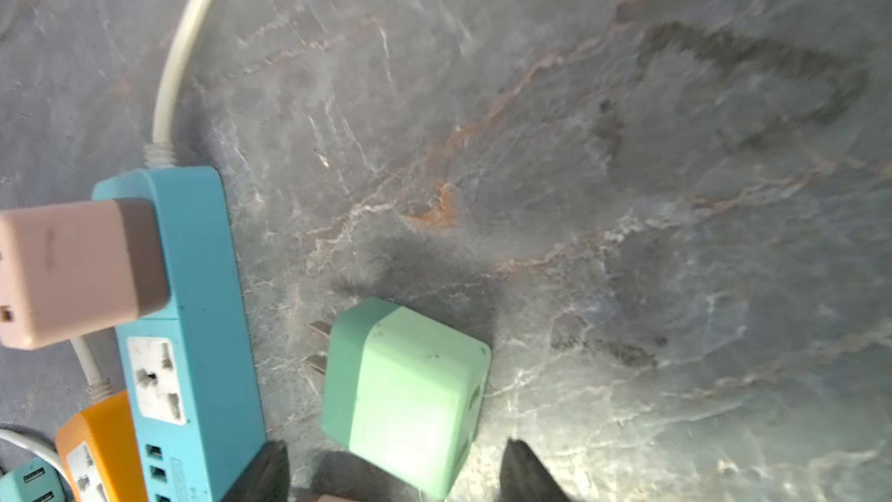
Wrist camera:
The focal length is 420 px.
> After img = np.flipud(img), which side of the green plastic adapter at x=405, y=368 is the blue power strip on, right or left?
left
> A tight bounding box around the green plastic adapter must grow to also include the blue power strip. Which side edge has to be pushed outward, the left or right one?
left
